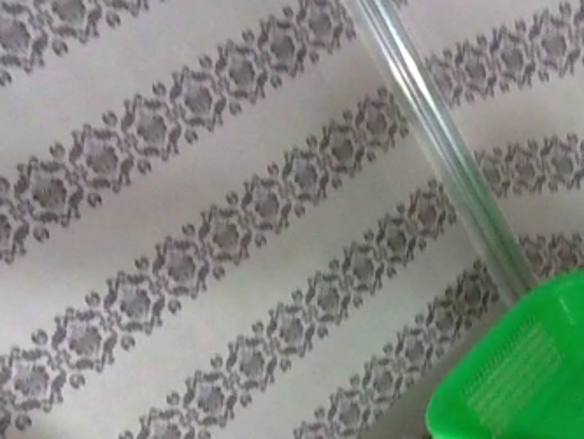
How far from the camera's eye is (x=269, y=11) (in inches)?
31.58

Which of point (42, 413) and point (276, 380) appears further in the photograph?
point (276, 380)

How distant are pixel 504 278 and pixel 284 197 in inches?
13.33

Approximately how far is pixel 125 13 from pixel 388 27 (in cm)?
30.2

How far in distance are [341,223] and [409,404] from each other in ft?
0.828

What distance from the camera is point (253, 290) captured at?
0.785 meters

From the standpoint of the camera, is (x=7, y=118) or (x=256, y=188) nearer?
(x=7, y=118)

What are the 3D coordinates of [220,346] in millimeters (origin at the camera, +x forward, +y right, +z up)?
(767, -77, -140)

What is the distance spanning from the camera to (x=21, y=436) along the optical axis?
2.232 feet

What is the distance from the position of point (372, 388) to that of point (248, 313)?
194mm

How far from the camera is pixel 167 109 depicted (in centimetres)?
75.0

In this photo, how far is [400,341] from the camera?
2.847 feet

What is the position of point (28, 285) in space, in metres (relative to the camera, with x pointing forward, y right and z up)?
(0.689, -0.247, -0.064)

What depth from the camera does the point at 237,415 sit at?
772 millimetres

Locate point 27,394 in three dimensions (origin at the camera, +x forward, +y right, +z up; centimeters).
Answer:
(68.4, -25.0, -16.7)

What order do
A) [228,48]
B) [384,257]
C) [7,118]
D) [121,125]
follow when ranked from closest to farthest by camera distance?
[7,118]
[121,125]
[228,48]
[384,257]

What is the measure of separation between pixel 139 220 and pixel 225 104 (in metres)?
0.157

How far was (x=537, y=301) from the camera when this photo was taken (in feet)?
2.451

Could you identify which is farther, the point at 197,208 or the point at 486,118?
the point at 486,118

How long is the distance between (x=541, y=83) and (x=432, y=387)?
0.410m

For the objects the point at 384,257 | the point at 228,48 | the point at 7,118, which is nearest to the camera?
the point at 7,118

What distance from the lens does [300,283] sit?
2.661ft

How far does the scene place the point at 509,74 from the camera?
0.752 meters
